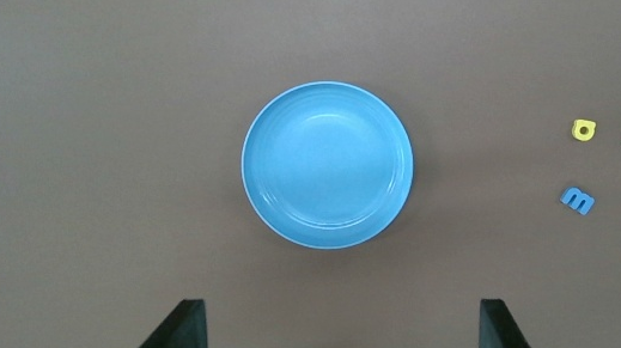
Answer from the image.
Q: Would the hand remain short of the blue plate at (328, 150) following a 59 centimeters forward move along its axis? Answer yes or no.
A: no
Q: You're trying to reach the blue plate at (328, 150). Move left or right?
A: left
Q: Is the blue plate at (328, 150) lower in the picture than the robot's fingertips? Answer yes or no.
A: no
